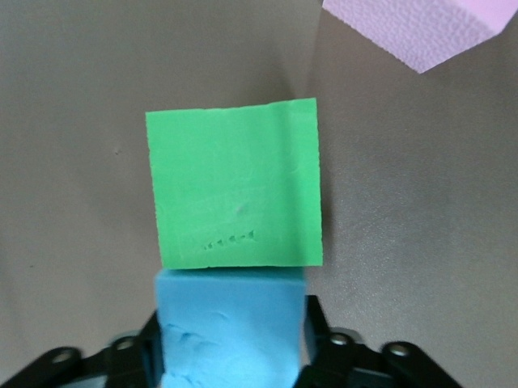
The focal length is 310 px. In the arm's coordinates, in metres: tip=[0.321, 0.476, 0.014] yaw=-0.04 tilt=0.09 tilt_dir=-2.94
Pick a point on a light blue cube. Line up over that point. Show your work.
Light blue cube: pixel (231, 326)
Where the gripper would land: (240, 309)
Gap right in the picture ~ 0.003 m
Gap up in the picture ~ 0.015 m, after correcting for the viewing angle (in raw pixels, the point is below the landing spot)
Picture right, in the arm's axes = (cos(yaw), sin(yaw)) = (cos(-0.04), sin(-0.04)) = (0.999, -0.040)
Picture up, in the arm's axes = (-sin(yaw), cos(yaw)) = (0.040, 0.999)
Move = gap right * picture right + gap up * picture up = 0.003 * (0.999, -0.040) + 0.015 * (0.040, 0.999) = (0.004, 0.015) m
Goal = tip + move = (0.321, 0.476) + (0.004, 0.015) = (0.325, 0.491) m
Distance to move = sqrt(0.004**2 + 0.015**2) = 0.016 m
Lined up before the move (within 0.02 m)? 0.016 < 0.02, so yes
